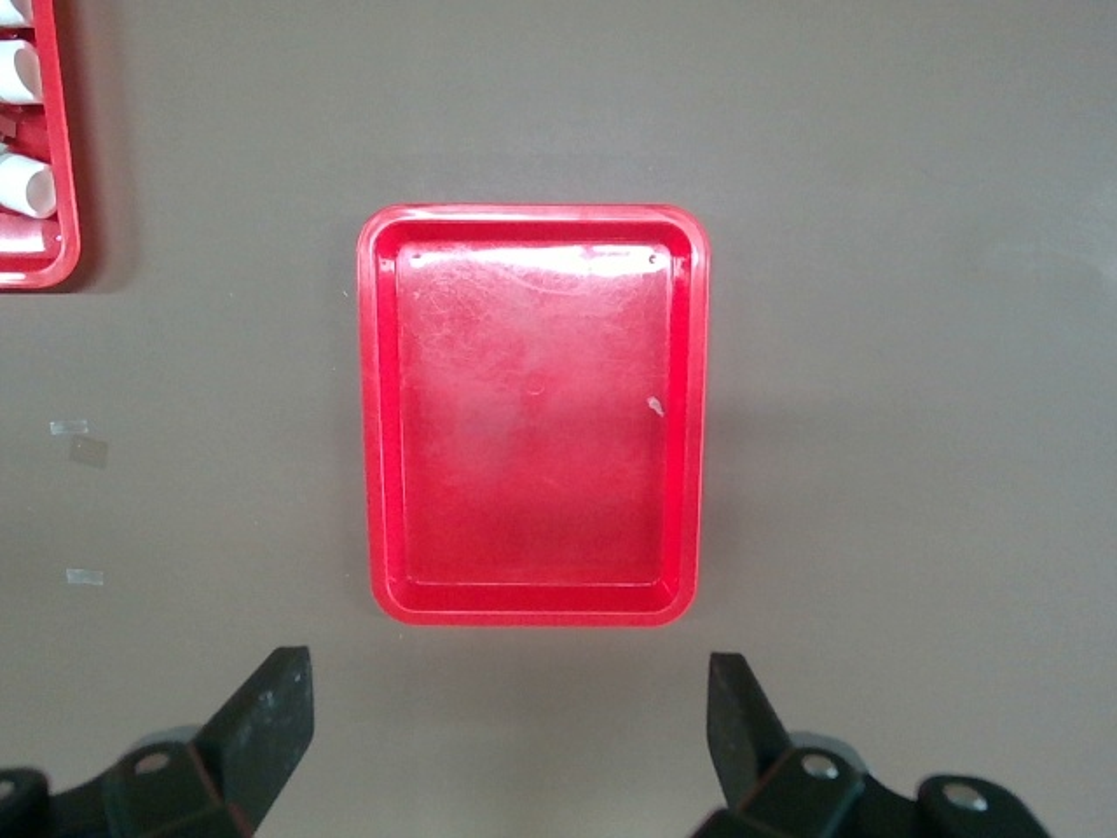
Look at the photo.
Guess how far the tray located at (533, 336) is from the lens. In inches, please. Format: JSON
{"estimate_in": 21.4}
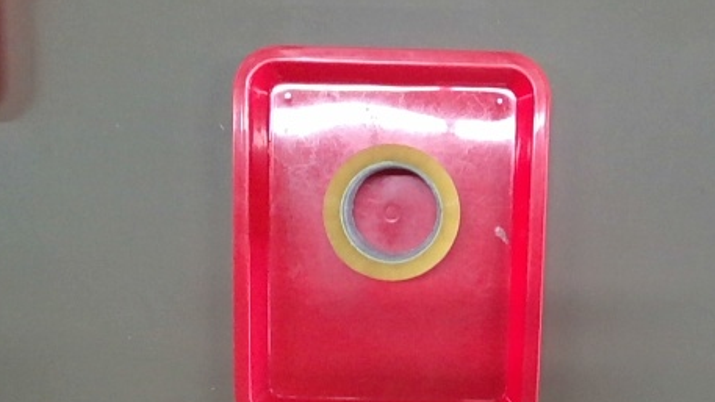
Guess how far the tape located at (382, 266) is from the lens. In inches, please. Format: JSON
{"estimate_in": 19.7}
